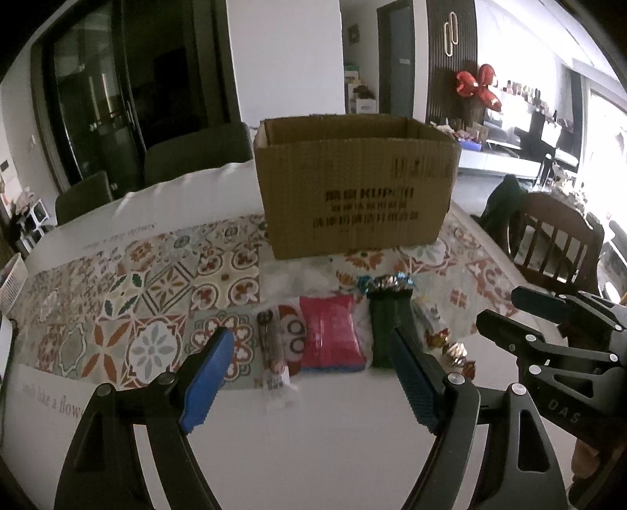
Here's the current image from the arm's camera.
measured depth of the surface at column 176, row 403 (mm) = 61
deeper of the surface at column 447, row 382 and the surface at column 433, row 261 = surface at column 433, row 261
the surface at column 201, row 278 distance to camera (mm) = 299
